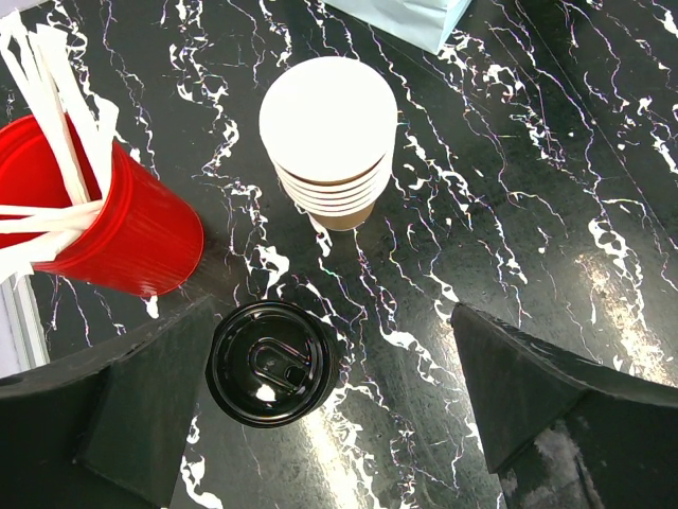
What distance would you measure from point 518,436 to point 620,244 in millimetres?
368

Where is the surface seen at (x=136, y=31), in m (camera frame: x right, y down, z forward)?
(-0.237, -0.263, 0.474)

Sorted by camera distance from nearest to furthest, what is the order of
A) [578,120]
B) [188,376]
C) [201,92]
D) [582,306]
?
[188,376] → [582,306] → [578,120] → [201,92]

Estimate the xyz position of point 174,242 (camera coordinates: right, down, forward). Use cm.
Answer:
(-14.2, -1.4, 35.2)

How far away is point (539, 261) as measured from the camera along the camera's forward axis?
387mm

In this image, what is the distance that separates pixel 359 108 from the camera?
0.260 metres

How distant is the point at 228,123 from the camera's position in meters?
0.440

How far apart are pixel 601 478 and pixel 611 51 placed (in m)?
0.504

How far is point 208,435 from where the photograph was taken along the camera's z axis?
0.371 m

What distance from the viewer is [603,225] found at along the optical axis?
39.1 cm

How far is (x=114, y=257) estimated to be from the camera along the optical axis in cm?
29.3

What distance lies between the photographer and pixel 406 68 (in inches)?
17.36

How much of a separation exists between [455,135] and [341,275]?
0.185m

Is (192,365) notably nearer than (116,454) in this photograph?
No

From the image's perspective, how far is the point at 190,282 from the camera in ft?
1.325

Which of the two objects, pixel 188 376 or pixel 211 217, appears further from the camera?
pixel 211 217

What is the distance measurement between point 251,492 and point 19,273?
264 mm

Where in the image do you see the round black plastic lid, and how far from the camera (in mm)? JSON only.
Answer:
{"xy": [272, 363], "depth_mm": 308}
